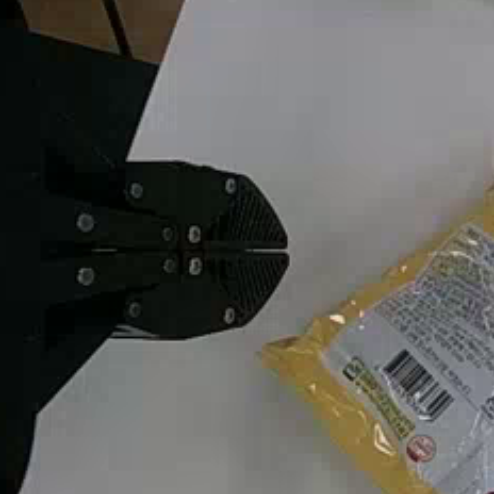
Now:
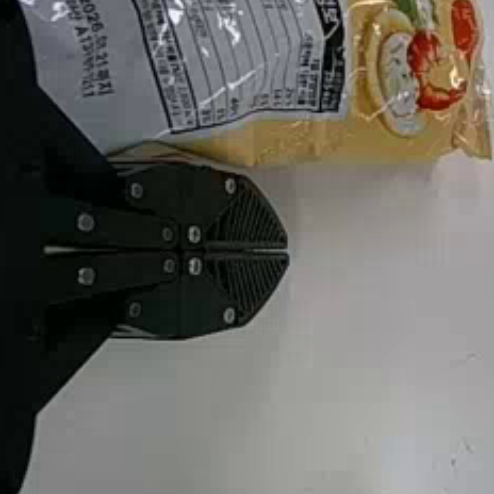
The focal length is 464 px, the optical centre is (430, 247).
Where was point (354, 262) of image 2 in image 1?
out of view
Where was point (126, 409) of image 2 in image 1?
out of view
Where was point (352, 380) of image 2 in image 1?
out of view
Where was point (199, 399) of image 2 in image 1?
out of view
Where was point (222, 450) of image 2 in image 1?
out of view
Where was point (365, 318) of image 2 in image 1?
out of view
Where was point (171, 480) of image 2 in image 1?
out of view
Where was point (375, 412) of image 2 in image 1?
out of view
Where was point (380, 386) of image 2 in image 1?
out of view
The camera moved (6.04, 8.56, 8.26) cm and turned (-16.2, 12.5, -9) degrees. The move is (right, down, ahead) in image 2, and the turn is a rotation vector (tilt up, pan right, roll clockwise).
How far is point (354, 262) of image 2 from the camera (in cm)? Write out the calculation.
Same point in image 1: out of view, so can't triangulate
Depth by eye ≈ 24.0 cm
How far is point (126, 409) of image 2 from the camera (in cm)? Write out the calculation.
Same point in image 1: out of view, so can't triangulate
Depth by eye ≈ 17.5 cm
